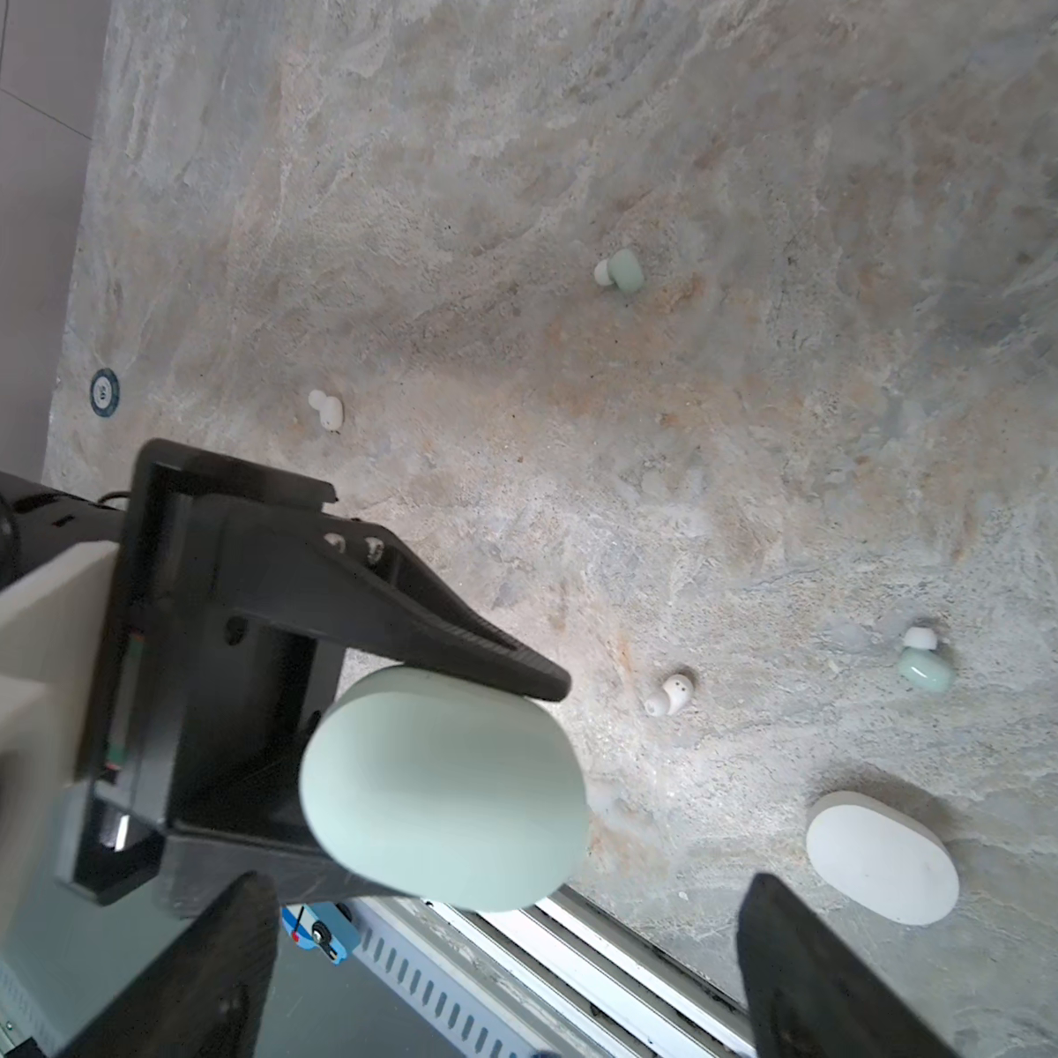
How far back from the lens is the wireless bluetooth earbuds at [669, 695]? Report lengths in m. 0.314 m
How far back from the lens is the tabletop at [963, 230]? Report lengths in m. 0.257 m
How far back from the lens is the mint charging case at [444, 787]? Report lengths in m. 0.116 m
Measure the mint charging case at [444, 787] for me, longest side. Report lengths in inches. 2.3 in
